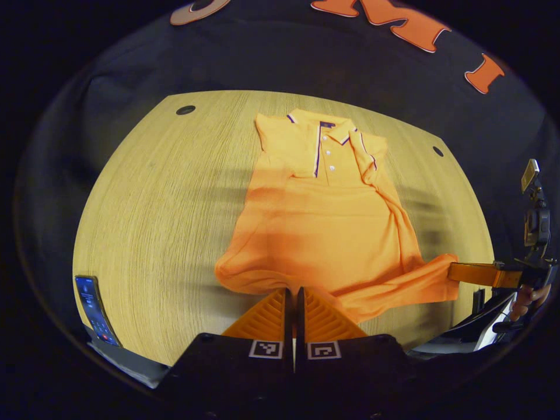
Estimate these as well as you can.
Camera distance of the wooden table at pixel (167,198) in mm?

Approximately 283 millimetres.

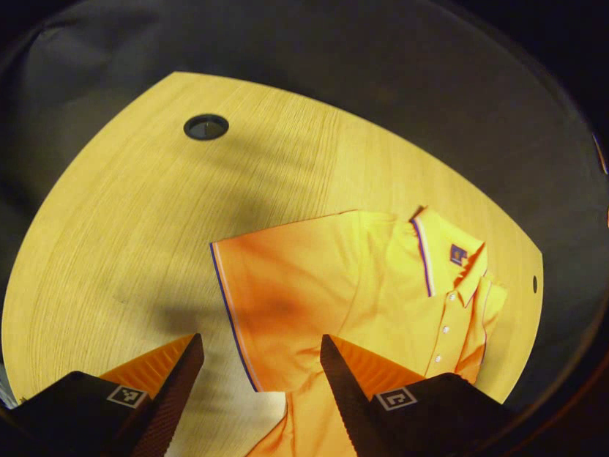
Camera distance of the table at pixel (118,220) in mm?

Approximately 177 millimetres.

